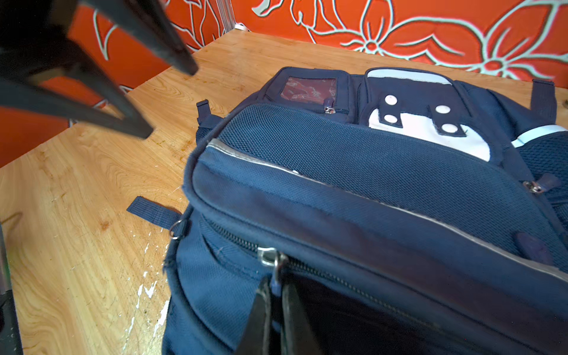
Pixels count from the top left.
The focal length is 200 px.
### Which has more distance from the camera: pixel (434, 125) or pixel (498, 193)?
Measured from the camera, the farther of pixel (498, 193) and pixel (434, 125) is pixel (434, 125).

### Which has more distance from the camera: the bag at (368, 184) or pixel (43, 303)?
Measured from the camera, the farther of pixel (43, 303) and the bag at (368, 184) is pixel (43, 303).

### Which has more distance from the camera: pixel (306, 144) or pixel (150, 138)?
Measured from the camera, the farther of pixel (150, 138) and pixel (306, 144) is pixel (150, 138).

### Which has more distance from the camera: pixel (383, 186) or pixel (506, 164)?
Measured from the camera, the farther of pixel (506, 164) and pixel (383, 186) is pixel (506, 164).

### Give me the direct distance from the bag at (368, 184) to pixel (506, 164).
The direct distance between the bag at (368, 184) and pixel (506, 164) works out to 0.173 meters.

